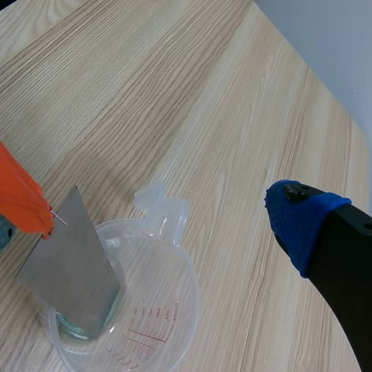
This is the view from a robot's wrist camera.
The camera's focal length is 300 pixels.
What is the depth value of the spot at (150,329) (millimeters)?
214 millimeters, roughly.
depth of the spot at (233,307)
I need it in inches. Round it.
The camera is 13 inches from the spot at (233,307).
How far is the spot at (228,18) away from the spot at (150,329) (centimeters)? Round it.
It comes to 48 centimeters.
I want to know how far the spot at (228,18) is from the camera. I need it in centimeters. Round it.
Around 49 centimeters.
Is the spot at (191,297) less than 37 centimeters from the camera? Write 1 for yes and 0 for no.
1
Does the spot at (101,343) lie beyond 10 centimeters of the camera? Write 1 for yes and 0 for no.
1
